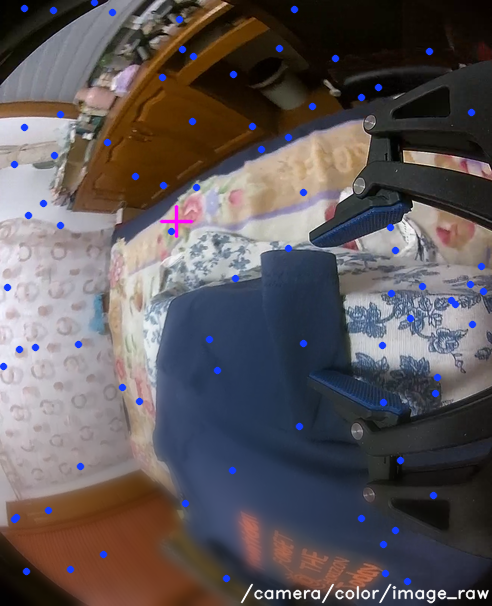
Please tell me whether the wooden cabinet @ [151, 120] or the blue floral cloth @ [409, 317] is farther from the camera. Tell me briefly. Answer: The wooden cabinet, by depth.
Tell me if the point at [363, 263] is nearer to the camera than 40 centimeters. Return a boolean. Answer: true
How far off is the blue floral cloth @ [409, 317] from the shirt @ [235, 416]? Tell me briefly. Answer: About 15.0 centimeters.
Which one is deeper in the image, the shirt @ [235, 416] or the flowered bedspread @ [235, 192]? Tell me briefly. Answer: Farther: the flowered bedspread
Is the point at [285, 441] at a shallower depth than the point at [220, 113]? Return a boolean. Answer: true
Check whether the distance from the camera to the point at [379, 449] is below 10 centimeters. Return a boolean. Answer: true
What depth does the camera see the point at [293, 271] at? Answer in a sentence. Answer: The point at [293, 271] sits about 13.2 centimeters away.
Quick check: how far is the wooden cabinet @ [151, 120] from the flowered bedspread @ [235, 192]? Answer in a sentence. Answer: They're about 72.0 centimeters apart.
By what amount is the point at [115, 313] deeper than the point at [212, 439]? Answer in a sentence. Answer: The point at [115, 313] sits 92.3 centimeters further back.
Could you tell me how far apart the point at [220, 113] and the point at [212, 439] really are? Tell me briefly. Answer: Looks like 115.0 centimeters.
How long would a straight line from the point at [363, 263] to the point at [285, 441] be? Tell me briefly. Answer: Close to 16.5 centimeters.
